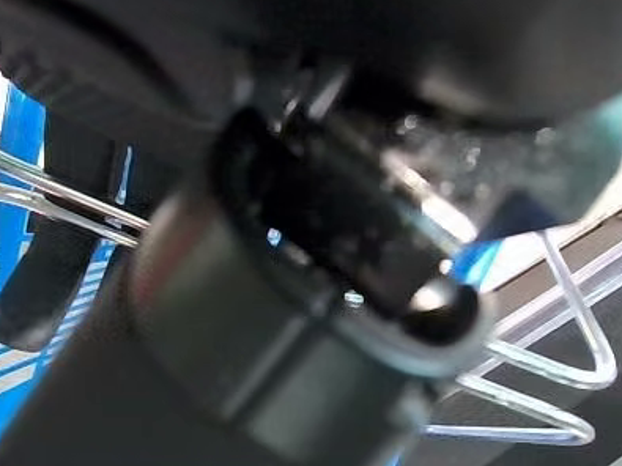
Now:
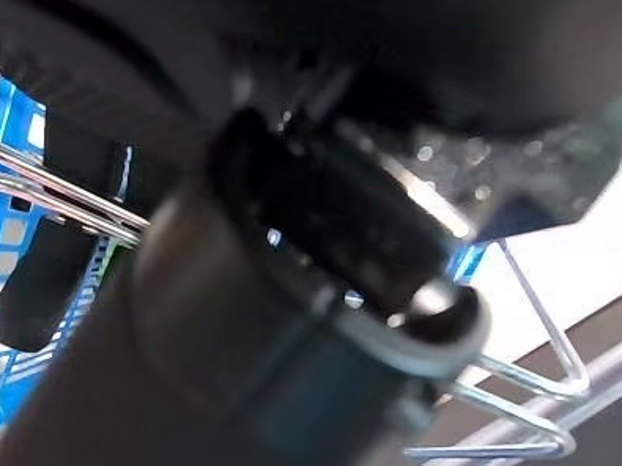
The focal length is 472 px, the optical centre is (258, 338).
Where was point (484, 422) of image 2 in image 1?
hidden
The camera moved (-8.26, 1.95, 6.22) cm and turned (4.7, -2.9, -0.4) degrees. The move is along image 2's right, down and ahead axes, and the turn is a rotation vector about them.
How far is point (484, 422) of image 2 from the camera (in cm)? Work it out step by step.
Match in image 1: hidden, so can't triangulate
Depth by eye ~ 52.6 cm
